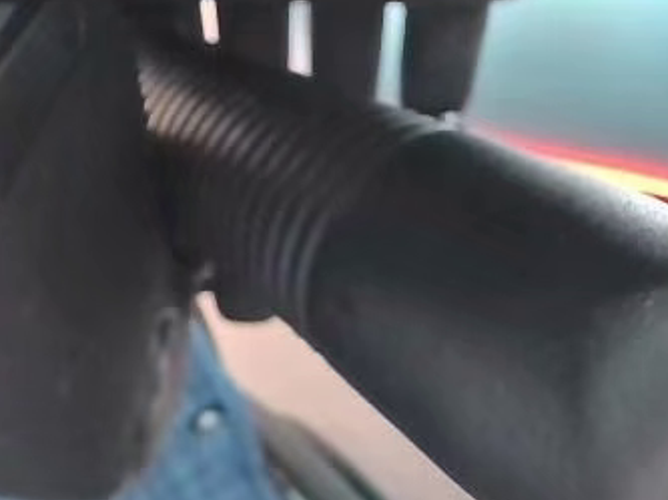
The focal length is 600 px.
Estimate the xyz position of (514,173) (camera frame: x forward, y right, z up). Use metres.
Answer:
(0.071, 0.021, 0.009)

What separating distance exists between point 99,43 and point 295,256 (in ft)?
0.112

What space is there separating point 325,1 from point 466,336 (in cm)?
4.6

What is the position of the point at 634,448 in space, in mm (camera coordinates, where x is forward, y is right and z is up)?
(61, 28, -18)

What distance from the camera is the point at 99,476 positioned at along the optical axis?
8.3 cm

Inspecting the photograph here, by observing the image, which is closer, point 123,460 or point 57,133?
point 57,133

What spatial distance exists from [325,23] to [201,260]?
0.044 m

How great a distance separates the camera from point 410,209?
69mm

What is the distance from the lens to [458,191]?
69 mm

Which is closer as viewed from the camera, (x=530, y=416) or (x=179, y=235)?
(x=530, y=416)

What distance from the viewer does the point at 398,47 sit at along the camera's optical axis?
0.107 metres

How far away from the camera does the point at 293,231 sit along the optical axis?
0.241ft

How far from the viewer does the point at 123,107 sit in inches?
2.80

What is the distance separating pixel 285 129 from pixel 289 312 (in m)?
0.024

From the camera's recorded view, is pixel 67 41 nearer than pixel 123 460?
Yes

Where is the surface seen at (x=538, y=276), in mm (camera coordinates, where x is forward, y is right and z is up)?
(62, 20, -2)

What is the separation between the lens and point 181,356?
94 mm

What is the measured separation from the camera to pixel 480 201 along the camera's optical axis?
0.224 ft

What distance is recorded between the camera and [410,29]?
10.0 centimetres

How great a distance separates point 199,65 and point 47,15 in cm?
3.1
